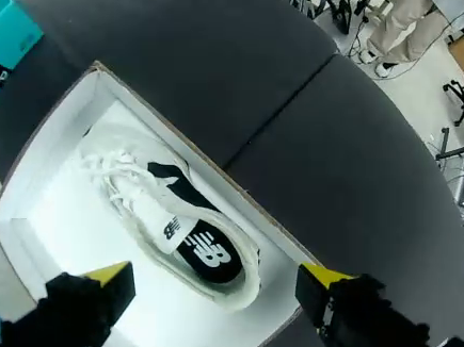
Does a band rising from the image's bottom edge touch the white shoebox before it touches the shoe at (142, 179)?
Yes

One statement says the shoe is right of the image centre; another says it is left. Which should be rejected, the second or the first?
The first

